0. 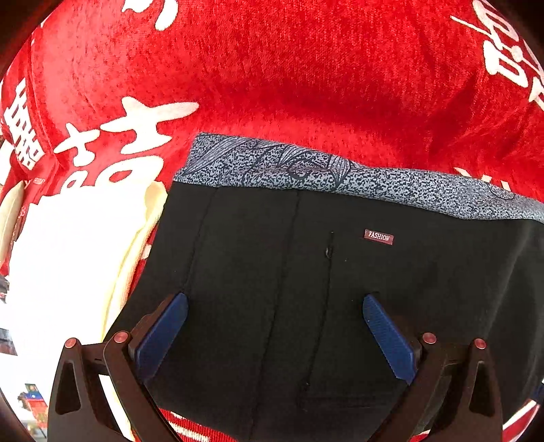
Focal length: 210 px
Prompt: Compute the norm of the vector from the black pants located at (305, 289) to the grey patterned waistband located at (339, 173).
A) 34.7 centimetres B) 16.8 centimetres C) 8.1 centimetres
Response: C

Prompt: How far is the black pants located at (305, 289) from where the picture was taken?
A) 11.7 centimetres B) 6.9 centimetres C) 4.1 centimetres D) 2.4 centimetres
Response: A

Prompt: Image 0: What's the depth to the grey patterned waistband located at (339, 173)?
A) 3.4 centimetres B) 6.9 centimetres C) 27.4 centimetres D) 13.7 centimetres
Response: D

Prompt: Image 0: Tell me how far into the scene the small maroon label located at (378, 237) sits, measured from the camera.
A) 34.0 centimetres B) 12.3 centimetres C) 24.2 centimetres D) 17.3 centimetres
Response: B

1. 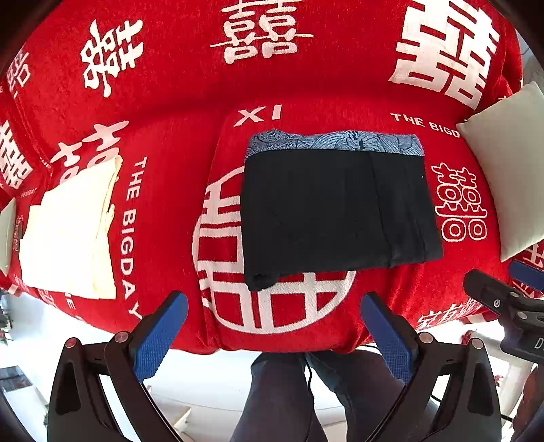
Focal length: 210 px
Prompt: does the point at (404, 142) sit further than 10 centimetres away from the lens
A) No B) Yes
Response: B

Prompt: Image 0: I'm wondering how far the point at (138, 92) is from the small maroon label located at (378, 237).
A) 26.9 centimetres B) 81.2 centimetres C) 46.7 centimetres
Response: A

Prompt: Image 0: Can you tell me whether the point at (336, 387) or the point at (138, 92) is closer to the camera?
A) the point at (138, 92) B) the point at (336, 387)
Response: B

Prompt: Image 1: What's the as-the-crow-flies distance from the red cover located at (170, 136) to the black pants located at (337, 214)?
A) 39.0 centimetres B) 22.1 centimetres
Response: A

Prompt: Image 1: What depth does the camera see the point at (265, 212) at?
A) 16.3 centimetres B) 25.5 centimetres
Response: B

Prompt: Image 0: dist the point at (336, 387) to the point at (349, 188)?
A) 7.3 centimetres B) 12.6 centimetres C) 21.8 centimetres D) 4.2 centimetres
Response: B

